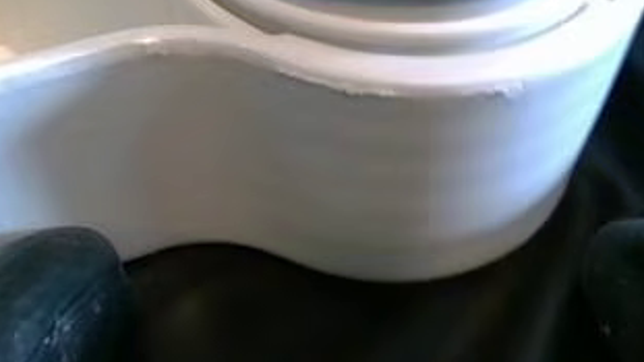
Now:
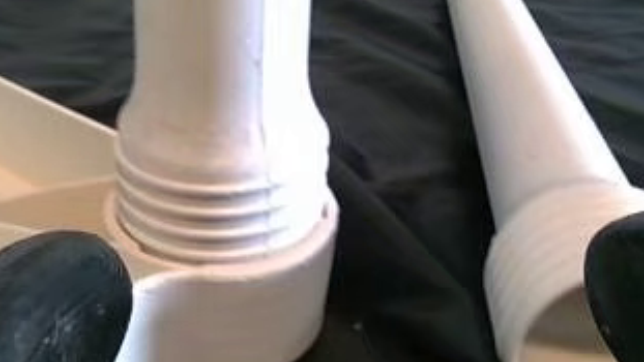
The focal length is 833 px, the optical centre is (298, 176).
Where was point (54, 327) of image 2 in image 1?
on the gripper
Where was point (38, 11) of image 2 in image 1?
out of view
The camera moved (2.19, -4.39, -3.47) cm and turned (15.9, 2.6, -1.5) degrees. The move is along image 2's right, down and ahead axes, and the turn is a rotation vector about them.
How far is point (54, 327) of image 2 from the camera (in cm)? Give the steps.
Same point in image 1: it moves with the camera, so can't triangulate
Estimated depth: about 7.7 cm
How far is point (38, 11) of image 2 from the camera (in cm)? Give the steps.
Same point in image 1: out of view, so can't triangulate
Estimated depth: about 42.5 cm
